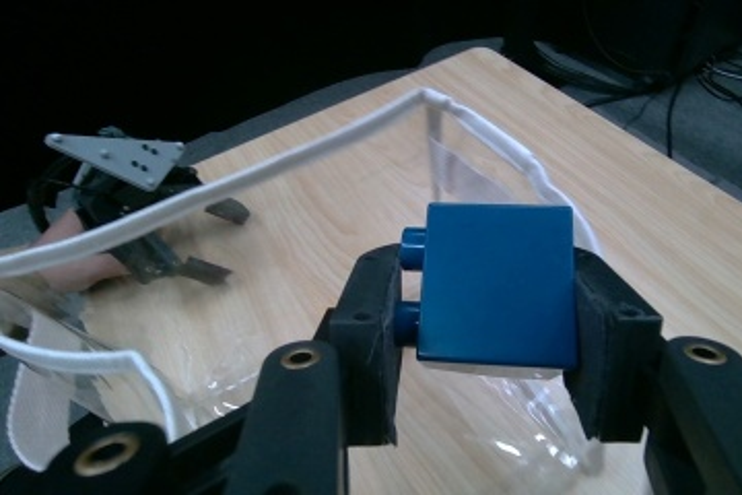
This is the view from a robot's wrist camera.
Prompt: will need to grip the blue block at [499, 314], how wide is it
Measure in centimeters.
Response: 3.0cm

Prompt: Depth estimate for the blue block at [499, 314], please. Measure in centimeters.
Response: 9.0cm

